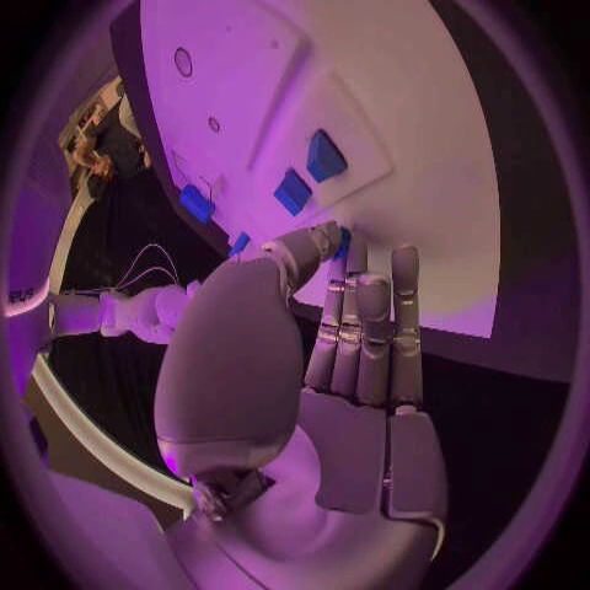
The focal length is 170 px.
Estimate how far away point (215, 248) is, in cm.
61.3
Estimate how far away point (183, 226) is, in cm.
53.9
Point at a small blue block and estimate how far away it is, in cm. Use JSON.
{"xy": [294, 193], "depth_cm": 10.4}
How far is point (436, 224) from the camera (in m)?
0.08
